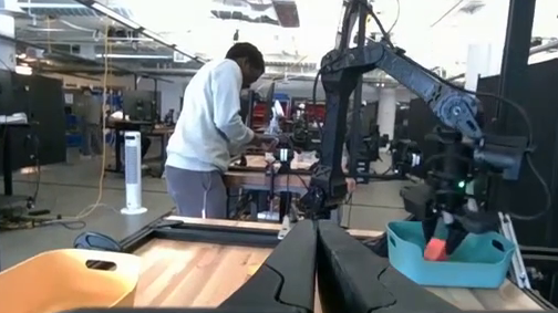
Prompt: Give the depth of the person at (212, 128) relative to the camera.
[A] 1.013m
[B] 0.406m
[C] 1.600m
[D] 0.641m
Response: C

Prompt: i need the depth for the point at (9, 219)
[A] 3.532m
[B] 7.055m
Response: A

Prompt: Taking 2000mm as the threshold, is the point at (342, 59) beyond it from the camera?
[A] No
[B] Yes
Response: A

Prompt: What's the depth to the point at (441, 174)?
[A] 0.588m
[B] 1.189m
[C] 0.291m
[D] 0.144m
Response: A

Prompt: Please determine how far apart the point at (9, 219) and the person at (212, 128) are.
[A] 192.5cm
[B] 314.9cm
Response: B

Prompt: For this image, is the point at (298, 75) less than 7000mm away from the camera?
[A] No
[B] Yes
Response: B

